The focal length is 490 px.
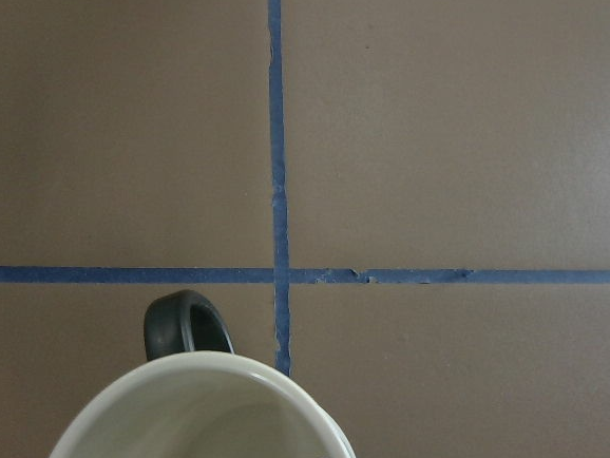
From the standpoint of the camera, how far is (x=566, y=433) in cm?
32.1

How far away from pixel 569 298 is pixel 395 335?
0.447ft

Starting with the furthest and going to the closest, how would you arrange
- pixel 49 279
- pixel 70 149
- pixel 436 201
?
1. pixel 436 201
2. pixel 70 149
3. pixel 49 279

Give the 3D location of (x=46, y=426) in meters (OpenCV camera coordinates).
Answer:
(-0.144, 0.111, 0.277)

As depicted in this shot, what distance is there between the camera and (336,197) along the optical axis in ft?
1.135

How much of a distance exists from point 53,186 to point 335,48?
22.8 centimetres

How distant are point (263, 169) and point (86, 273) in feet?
0.434

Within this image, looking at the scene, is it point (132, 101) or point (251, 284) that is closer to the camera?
point (251, 284)

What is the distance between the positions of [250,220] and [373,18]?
0.202m

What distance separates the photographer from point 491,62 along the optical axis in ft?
1.325

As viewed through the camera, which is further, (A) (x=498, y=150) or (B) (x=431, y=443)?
(A) (x=498, y=150)

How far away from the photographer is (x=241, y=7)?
38.1 cm

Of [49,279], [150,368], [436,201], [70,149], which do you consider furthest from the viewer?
[436,201]

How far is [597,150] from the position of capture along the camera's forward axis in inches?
15.54

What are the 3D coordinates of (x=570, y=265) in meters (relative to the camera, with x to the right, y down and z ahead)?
(0.197, 0.027, 0.359)

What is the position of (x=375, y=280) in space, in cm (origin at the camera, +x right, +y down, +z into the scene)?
(4.8, 3.5, 33.2)

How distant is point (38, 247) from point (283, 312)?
0.514 ft

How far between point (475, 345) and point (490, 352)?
1.1 cm

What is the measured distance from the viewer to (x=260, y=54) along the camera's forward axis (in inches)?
14.61

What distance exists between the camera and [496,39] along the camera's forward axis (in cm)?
41.3

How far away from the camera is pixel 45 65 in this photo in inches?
13.44

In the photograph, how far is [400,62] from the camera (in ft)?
1.277

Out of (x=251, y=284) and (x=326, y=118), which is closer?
(x=251, y=284)
